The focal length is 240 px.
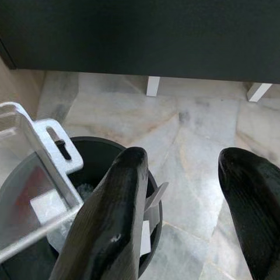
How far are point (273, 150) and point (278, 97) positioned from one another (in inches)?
8.94

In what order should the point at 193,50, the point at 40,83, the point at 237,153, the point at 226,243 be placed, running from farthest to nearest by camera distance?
the point at 40,83
the point at 226,243
the point at 193,50
the point at 237,153

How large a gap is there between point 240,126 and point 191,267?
0.502 metres

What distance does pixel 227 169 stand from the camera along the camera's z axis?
3.40 inches

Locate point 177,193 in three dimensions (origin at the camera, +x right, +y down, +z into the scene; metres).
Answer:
(0.119, 0.170, 0.744)

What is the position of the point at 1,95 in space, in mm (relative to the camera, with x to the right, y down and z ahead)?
(-358, -115, 618)

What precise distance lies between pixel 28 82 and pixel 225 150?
2.760 ft

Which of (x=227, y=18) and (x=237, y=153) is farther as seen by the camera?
(x=227, y=18)

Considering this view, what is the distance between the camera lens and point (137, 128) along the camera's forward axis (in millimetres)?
828

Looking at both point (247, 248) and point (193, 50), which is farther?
point (193, 50)

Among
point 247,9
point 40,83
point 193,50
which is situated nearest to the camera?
point 247,9

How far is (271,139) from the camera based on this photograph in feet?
2.753

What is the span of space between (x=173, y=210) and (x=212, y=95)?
0.454 metres

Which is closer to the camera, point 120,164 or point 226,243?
point 120,164

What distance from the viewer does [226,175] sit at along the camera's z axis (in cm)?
8.8

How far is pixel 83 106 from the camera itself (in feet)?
2.783

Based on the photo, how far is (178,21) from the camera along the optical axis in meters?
0.483

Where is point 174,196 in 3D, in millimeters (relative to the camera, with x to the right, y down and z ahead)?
(109, 178, 740)

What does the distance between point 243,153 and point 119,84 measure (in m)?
0.840

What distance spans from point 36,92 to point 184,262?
2.433 ft

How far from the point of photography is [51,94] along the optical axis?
2.818 ft

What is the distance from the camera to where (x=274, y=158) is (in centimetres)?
81.4

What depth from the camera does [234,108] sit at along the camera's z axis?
87.4cm
